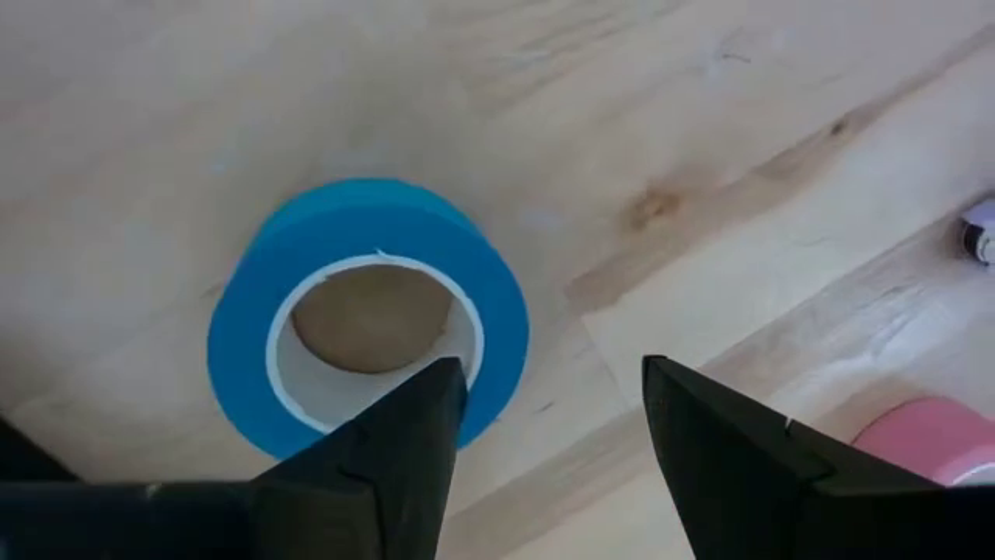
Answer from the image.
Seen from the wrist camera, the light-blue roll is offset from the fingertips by 3.4 cm to the left.
